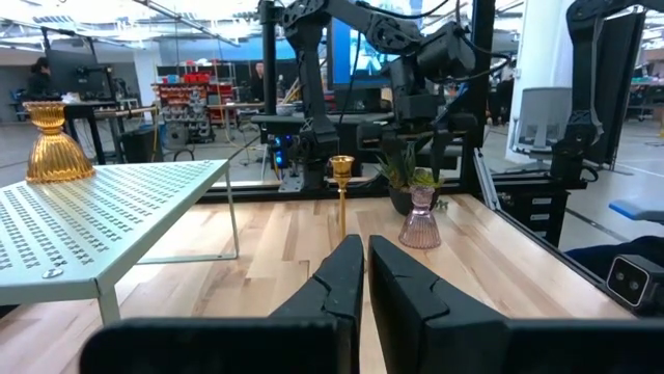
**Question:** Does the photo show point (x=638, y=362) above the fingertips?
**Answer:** no

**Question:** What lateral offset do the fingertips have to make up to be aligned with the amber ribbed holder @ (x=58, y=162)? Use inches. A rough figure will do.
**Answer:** 13 to the left

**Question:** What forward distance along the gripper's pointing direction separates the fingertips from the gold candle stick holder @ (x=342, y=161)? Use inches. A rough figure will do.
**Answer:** 12

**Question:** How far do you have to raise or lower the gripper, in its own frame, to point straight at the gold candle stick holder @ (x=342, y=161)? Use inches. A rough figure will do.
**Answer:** 2 down

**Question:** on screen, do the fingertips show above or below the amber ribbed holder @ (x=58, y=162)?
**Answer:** below

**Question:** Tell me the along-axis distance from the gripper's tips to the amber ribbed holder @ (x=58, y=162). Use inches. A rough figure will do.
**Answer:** 10

